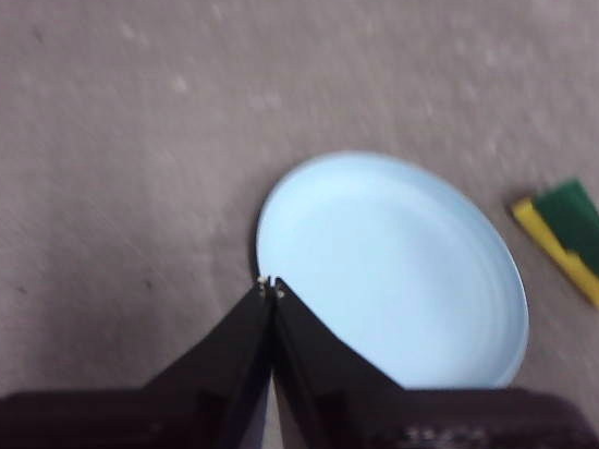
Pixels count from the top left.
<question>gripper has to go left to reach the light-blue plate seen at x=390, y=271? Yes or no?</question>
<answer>No</answer>
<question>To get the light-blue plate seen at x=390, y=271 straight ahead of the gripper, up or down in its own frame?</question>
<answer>Down.</answer>
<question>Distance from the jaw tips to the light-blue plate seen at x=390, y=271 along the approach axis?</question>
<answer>Approximately 20.7cm.</answer>
